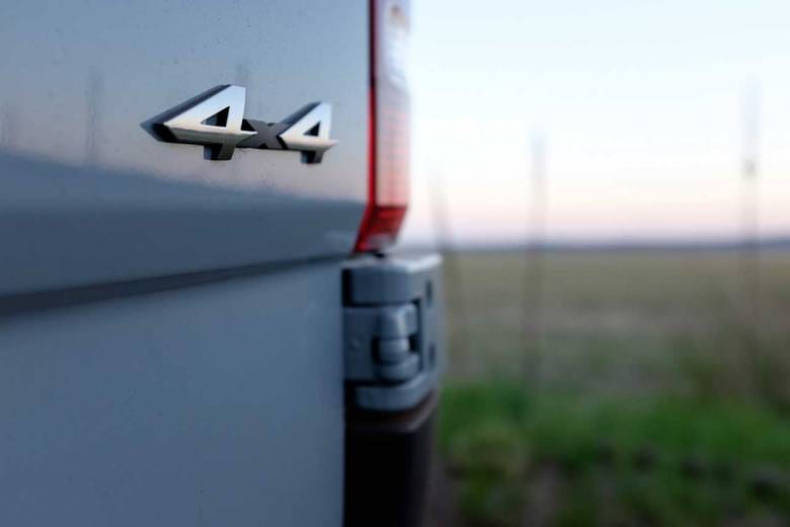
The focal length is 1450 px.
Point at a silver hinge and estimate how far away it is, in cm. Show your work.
Location: (392, 329)
Edge pixels: (388, 410), (396, 258)
Apparent size = sqrt((396 - 388)^2 + (410 - 258)^2) = 152 px
True size: about 11.1 cm
Depth = focal length * true size / apparent size = 1450 * 11.1 / 152 = 105.9 cm
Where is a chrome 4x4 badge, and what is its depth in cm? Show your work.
Location: (241, 132)
Edge pixels: (154, 120), (336, 142)
Apparent size = sqrt((336 - 154)^2 + (142 - 120)^2) = 183 px
True size: about 10.7 cm
Depth = focal length * true size / apparent size = 1450 * 10.7 / 183 = 84.8 cm
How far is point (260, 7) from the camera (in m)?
0.897
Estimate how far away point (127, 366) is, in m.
0.799
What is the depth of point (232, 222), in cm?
86.5
